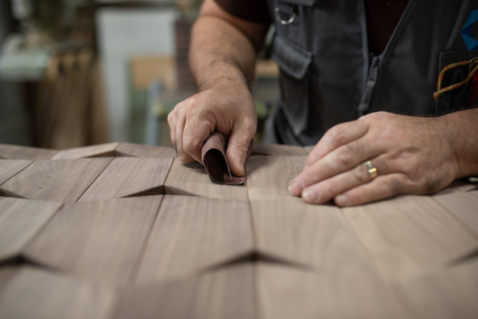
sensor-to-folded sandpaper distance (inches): 19.0
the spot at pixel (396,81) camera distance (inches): 22.3
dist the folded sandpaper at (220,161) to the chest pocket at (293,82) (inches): 8.8
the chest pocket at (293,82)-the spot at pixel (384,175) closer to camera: spot at pixel (384,175)
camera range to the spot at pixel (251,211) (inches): 15.9
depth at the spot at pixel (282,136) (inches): 28.8
